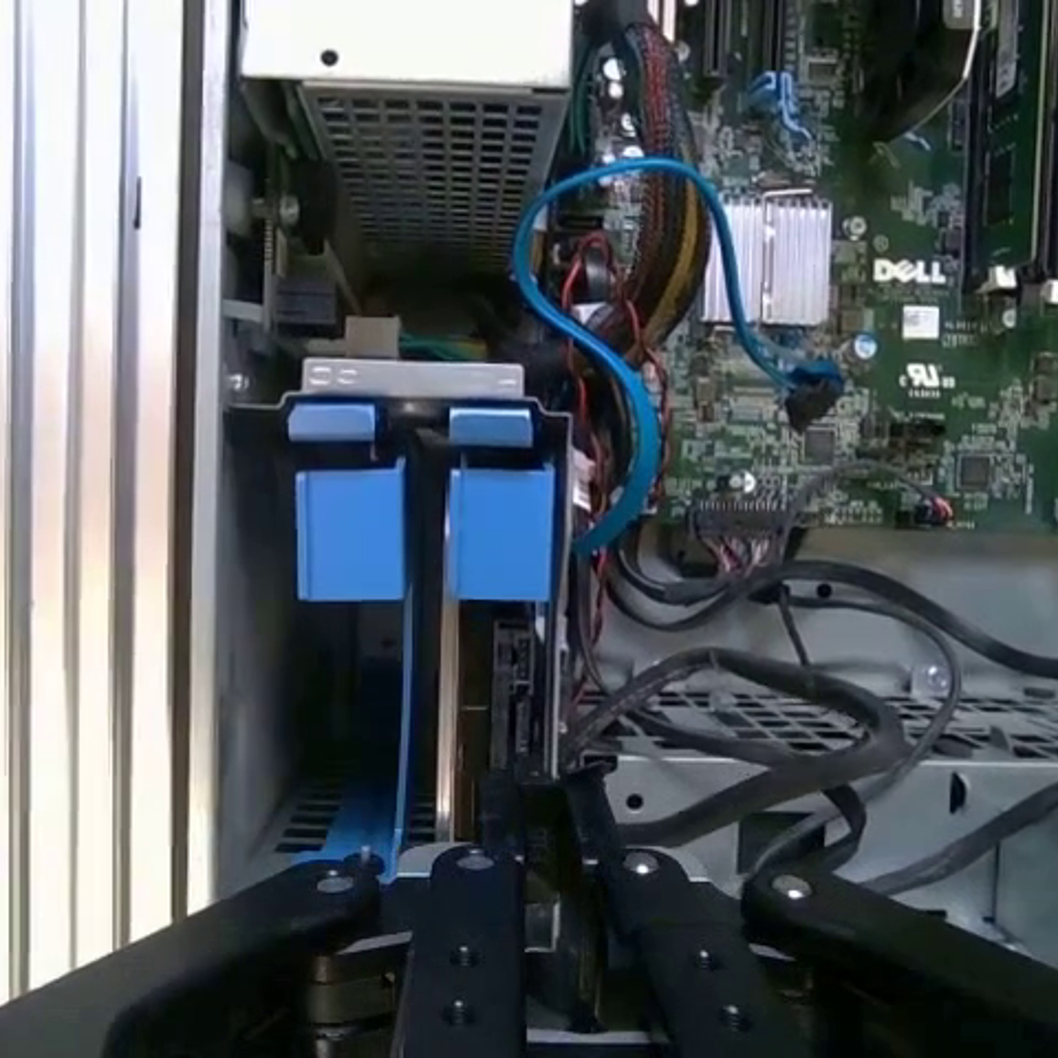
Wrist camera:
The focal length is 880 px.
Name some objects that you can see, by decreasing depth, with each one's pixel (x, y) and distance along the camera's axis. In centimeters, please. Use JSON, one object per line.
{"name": "black cable", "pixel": [624, 552], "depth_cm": 31.2}
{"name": "black cable", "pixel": [823, 481], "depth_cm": 31.1}
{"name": "black cable", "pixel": [715, 596], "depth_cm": 30.9}
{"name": "silver heat sink", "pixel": [783, 243], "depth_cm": 30.1}
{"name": "black cable", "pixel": [609, 404], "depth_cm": 24.8}
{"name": "black cable", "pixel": [880, 746], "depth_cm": 23.5}
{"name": "black cable", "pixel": [845, 801], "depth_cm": 23.3}
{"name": "black cable", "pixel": [787, 843], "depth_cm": 23.1}
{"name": "silver heat sink", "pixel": [437, 124], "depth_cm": 17.8}

